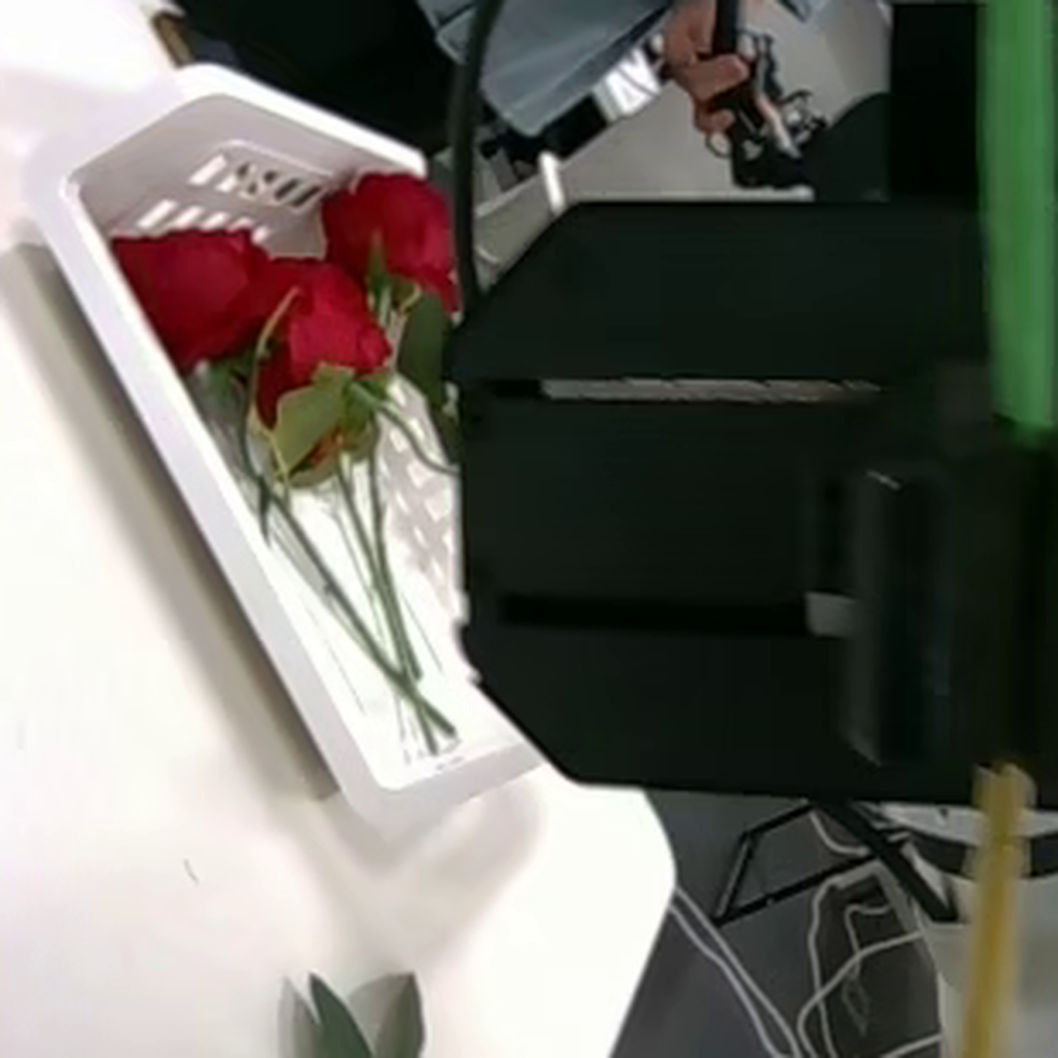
- the red flower at 193,292 distance from lens: 64 cm
- the red flower at 193,292 measured width: 7 cm
